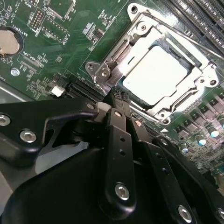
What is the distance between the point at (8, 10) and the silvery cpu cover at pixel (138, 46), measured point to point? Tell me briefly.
That's roughly 10.3 cm.

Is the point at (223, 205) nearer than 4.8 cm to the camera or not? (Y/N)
N.

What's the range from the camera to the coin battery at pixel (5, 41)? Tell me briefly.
14.3 cm or so.

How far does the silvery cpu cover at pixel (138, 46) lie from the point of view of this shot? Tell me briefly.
It's roughly 14.3 cm from the lens.

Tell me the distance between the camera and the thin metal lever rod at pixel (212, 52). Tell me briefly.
Roughly 15.2 cm from the viewpoint.

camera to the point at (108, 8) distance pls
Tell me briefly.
It's about 13.5 cm away.

